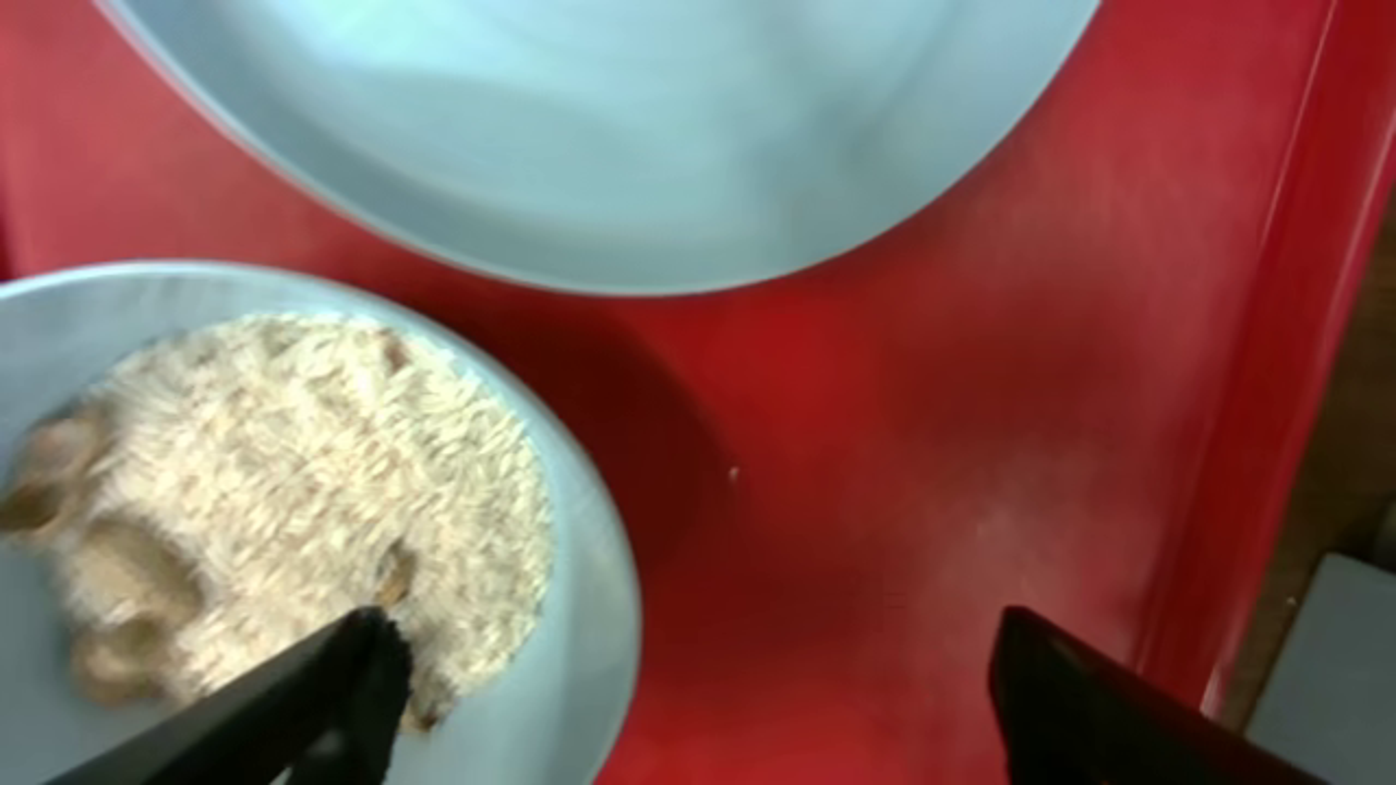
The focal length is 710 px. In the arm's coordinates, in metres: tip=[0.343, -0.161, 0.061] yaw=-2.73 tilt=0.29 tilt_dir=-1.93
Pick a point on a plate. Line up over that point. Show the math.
Plate: at (594, 145)
Where the gripper would land: (633, 465)
Error right in the image: about -0.008 m
Error up in the image: about 0.070 m
Image right, in the arm's axes = (cos(yaw), sin(yaw)) = (cos(-2.73), sin(-2.73)) = (-0.916, -0.400)
Image up, in the arm's axes = (-sin(yaw), cos(yaw)) = (0.400, -0.916)
Move = error right * image right + error up * image up = -0.008 * (-0.916, -0.400) + 0.070 * (0.400, -0.916) = (0.035, -0.061) m
New position = tip + move = (0.343, -0.161) + (0.035, -0.061) = (0.378, -0.222) m
Length of the move = sqrt(0.035^2 + (-0.061)^2) = 0.070 m
Already lined up (within 0.02 m)? 0.070 >= 0.02, so no
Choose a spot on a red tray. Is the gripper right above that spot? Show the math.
Red tray: at (956, 426)
Where the gripper would land: (633, 465)
Error right in the image: about 0.081 m
Error up in the image: about 0.006 m
Image right, in the arm's axes = (cos(yaw), sin(yaw)) = (cos(-2.73), sin(-2.73)) = (-0.916, -0.400)
Image up, in the arm's axes = (-sin(yaw), cos(yaw)) = (0.400, -0.916)
Move = error right * image right + error up * image up = 0.081 * (-0.916, -0.400) + 0.006 * (0.400, -0.916) = (-0.072, -0.038) m
New position = tip + move = (0.343, -0.161) + (-0.072, -0.038) = (0.271, -0.199) m
Length of the move = sqrt((-0.072)^2 + (-0.038)^2) = 0.081 m
Lined up (within 0.02 m)? 0.081 >= 0.02, so no
